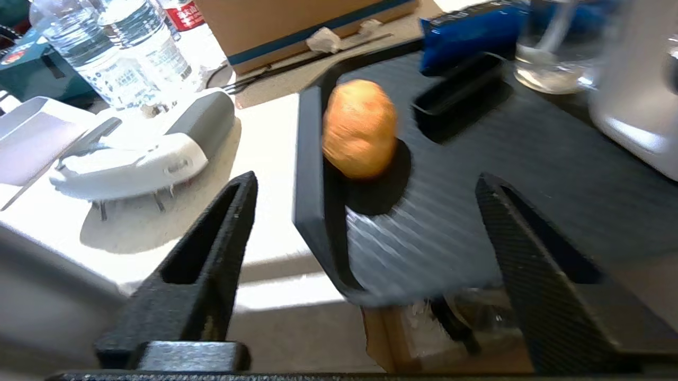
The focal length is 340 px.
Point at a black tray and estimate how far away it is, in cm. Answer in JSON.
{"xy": [401, 247], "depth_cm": 25.1}
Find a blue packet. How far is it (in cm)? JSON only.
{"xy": [476, 29], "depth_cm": 34.2}
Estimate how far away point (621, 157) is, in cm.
24.6
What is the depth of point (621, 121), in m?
0.242
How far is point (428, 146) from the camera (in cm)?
30.7
